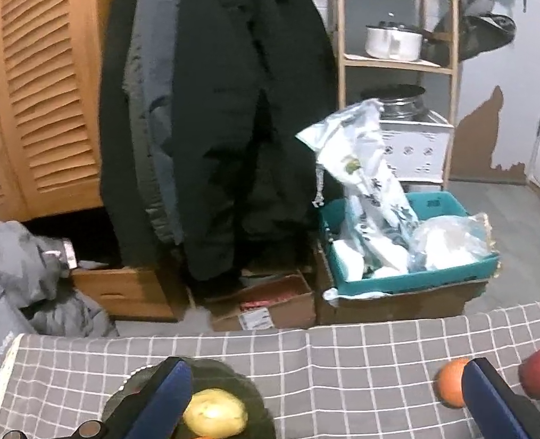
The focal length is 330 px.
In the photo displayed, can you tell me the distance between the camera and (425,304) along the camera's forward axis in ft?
1.97

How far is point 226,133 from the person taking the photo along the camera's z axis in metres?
0.55

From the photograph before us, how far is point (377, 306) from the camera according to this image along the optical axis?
59.5 centimetres

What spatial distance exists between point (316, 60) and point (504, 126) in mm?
1379

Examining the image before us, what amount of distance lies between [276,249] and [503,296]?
80.5cm

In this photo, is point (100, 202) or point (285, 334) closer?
point (285, 334)

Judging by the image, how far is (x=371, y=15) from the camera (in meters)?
0.87

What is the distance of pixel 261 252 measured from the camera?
3.384 feet

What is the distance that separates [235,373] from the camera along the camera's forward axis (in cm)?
36.4

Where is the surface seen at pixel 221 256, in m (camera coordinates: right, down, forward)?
(-0.100, 0.073, 0.661)

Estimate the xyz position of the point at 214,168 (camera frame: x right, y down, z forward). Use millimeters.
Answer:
(-99, -89, 563)

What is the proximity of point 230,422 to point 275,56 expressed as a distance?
59.0 cm

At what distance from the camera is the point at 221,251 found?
0.66 m

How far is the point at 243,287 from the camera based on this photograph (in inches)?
35.64

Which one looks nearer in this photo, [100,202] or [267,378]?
[267,378]

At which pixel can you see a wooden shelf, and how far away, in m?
(404, 65), 0.693 m

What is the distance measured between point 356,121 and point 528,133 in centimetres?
156.2

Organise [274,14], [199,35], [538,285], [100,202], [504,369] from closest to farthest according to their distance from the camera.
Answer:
[504,369], [199,35], [274,14], [100,202], [538,285]
